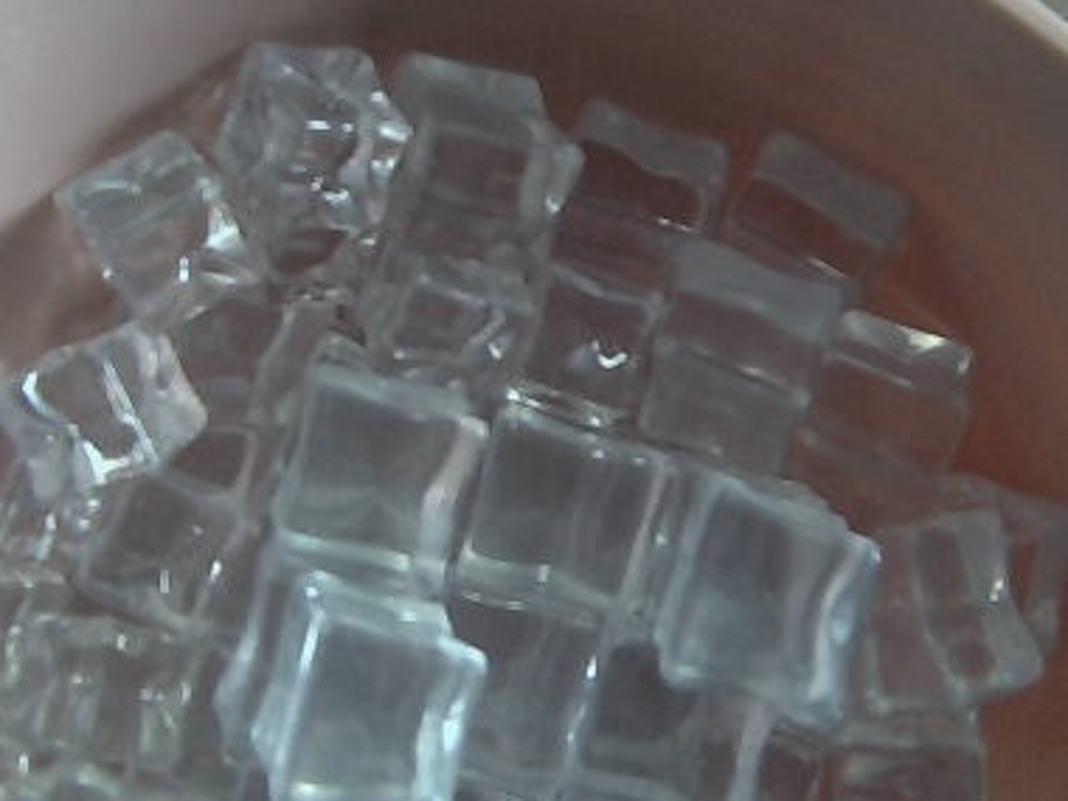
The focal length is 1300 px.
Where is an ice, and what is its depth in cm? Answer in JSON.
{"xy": [372, 681], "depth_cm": 16.4}
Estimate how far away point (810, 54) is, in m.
0.165
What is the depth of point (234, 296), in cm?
17.6
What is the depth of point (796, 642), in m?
0.173
